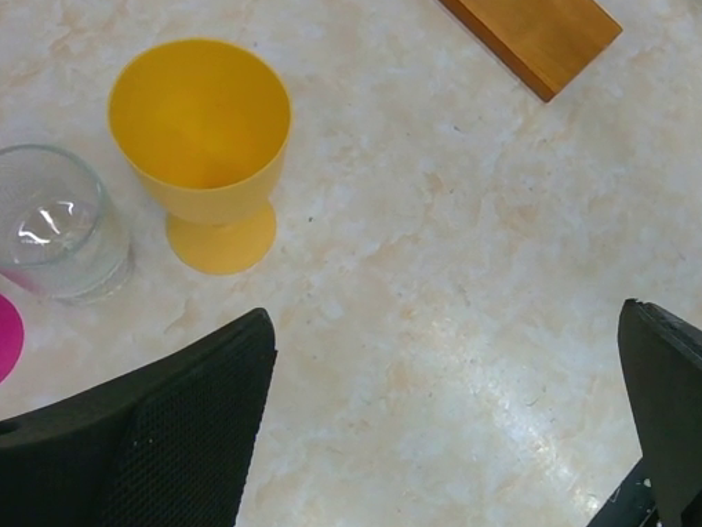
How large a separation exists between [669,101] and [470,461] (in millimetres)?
403

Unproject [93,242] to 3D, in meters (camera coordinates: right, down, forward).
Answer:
(-0.132, -0.012, 0.337)

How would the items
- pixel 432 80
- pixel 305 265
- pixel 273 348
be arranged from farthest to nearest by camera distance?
pixel 432 80, pixel 305 265, pixel 273 348

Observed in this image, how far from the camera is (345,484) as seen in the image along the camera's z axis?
1.367ft

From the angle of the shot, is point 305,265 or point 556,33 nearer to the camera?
point 305,265

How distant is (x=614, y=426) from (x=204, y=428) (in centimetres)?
42.4

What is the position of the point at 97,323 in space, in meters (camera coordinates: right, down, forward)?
(-0.164, 0.039, 0.428)

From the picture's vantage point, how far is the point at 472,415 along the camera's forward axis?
1.441ft

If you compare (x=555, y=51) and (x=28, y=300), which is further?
(x=555, y=51)

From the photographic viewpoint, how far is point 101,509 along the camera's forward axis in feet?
0.265

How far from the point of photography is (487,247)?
47.9cm

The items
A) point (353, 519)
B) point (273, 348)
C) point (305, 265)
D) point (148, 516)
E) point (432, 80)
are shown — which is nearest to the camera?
point (148, 516)

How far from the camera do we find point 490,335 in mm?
458

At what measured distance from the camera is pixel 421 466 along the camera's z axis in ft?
1.394

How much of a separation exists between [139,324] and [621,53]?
500 millimetres

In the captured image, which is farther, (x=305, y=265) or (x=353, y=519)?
(x=305, y=265)

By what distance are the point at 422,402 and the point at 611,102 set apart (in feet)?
1.115

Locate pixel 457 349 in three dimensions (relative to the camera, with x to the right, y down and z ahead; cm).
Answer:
(8.2, 6.6, 45.2)

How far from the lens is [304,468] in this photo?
0.416 meters

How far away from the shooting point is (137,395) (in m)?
0.096

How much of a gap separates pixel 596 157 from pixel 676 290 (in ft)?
0.460

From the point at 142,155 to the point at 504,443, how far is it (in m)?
0.311

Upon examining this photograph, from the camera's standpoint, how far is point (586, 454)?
0.441 metres
